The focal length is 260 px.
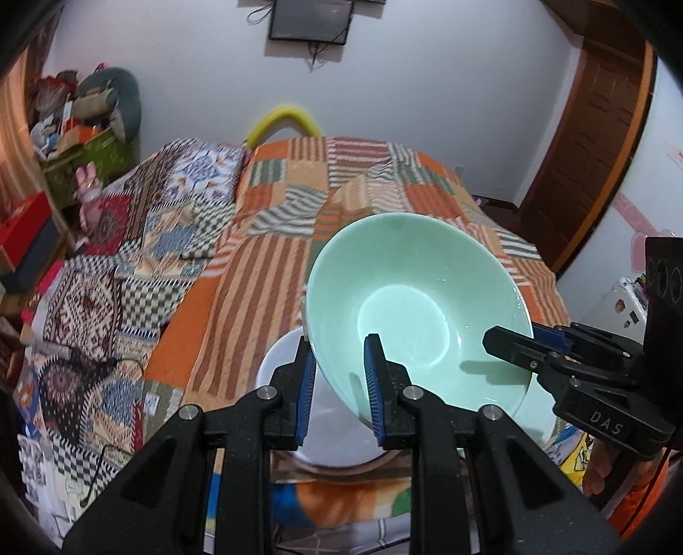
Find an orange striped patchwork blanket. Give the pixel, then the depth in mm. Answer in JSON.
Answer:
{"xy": [367, 179], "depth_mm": 649}

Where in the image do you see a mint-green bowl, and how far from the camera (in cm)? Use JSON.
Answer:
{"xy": [418, 299], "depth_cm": 17.9}

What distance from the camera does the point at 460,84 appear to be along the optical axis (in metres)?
1.213

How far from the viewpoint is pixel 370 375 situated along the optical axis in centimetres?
9.3

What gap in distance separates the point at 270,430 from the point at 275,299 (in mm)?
284

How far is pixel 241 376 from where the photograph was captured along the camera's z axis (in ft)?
0.845

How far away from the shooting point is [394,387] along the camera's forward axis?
81mm

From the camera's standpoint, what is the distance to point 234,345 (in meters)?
0.283

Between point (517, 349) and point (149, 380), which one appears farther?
point (149, 380)

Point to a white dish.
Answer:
(335, 425)

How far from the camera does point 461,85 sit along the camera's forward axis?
1.217m

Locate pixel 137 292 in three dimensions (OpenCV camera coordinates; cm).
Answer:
(-40.8, 3.2, 40.4)

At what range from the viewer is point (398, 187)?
62.6 cm

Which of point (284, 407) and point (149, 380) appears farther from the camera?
point (149, 380)

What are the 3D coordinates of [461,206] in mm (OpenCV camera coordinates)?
(323, -190, 646)

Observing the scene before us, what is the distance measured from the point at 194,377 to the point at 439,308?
0.880 feet

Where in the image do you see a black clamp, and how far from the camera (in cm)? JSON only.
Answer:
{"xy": [508, 342], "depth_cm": 12.9}

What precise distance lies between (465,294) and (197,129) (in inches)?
61.54

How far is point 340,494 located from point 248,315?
236 mm

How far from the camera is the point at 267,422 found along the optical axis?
0.068 meters

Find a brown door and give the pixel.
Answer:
(593, 141)

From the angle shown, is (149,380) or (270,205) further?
(270,205)
